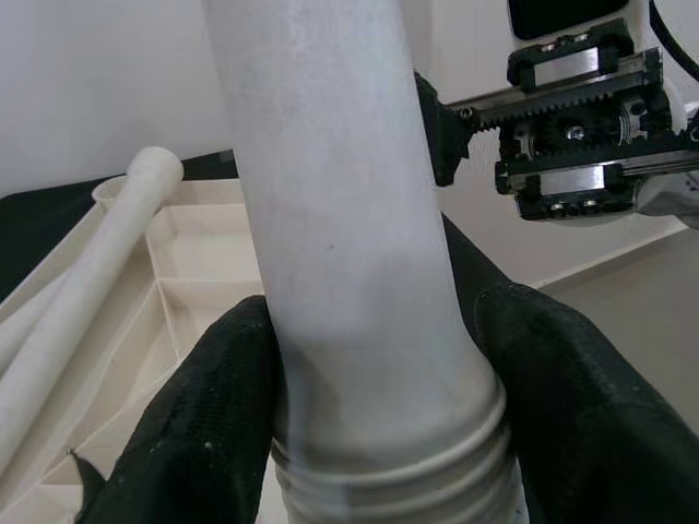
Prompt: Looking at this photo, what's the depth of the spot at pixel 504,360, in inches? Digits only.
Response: 3.2

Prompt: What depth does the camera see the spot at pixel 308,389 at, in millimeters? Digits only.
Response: 80

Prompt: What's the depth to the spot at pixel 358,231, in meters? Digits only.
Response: 0.076

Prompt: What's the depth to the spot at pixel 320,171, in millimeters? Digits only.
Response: 76

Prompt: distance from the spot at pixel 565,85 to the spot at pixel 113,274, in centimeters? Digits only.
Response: 34.9

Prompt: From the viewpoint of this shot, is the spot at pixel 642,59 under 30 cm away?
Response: yes

